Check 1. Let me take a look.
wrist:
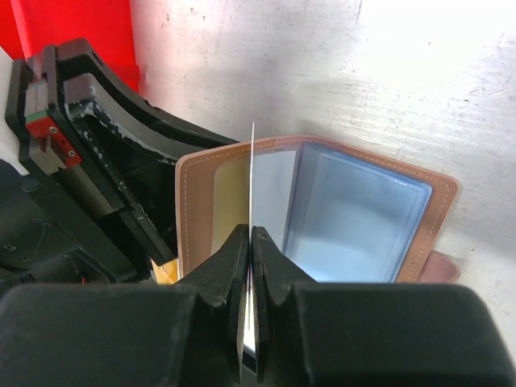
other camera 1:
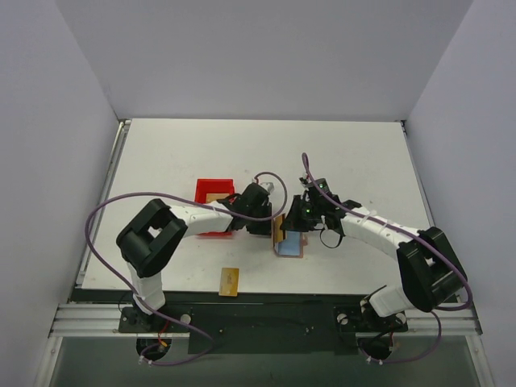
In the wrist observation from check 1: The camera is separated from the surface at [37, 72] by 13 cm.
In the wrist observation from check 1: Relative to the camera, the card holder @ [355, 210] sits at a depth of 17 cm.
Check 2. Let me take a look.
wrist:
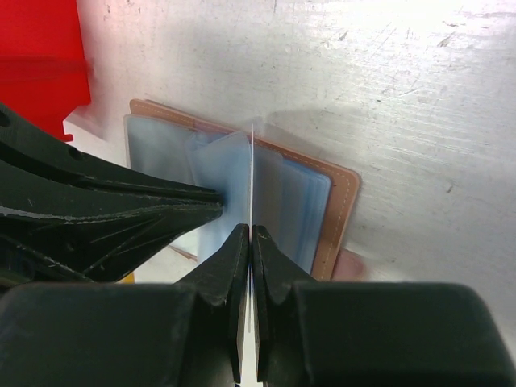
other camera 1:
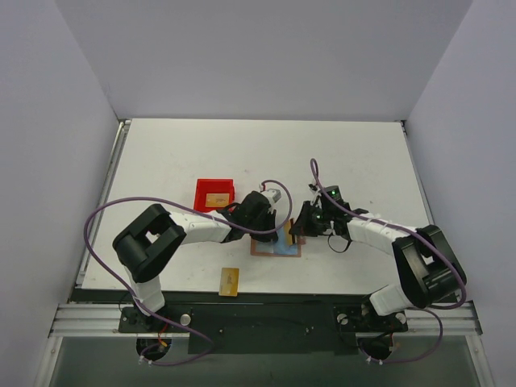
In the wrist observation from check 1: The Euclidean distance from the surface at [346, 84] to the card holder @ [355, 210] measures 7 cm.
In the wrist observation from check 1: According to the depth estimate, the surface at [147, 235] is 15 cm from the camera.
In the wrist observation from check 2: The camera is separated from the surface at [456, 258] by 13 cm.
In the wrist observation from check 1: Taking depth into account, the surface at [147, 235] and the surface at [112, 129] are 6 cm apart.
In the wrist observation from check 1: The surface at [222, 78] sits 21 cm from the camera.
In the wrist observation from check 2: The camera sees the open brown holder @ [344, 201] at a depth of 15 cm.
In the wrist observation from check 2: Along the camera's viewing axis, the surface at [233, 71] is 16 cm out.
